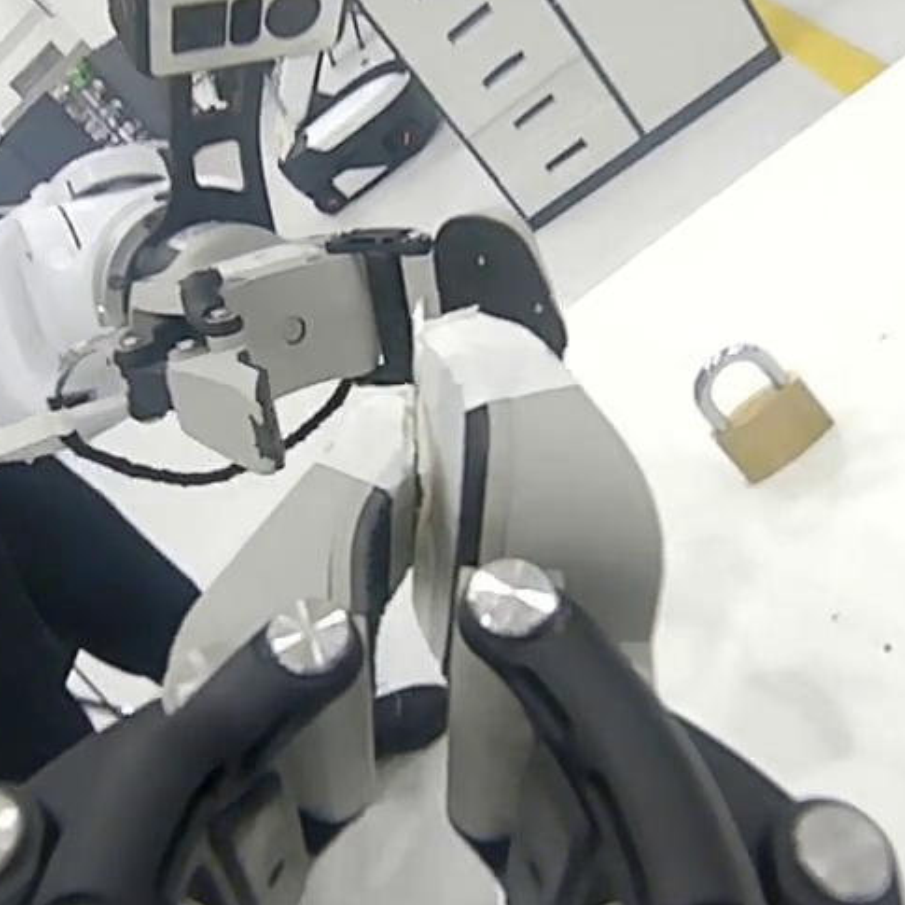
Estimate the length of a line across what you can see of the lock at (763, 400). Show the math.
Actual span ≈ 4.1 cm
Endpoints: (715, 440), (793, 376)
Span in the image = √((793 − 715)² + (440 − 376)²) = 101 px
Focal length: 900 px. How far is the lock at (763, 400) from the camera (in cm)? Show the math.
Depth = focal length × actual span ÷ span in the image = 900 × 4.1 ÷ 101 = 36.5 cm
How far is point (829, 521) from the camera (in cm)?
34.9
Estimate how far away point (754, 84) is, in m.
1.969
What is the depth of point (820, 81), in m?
1.818
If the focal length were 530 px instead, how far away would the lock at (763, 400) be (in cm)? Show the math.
Depth = focal length × actual span ÷ span in the image = 530 × 4.1 ÷ 101 = 21.5 cm
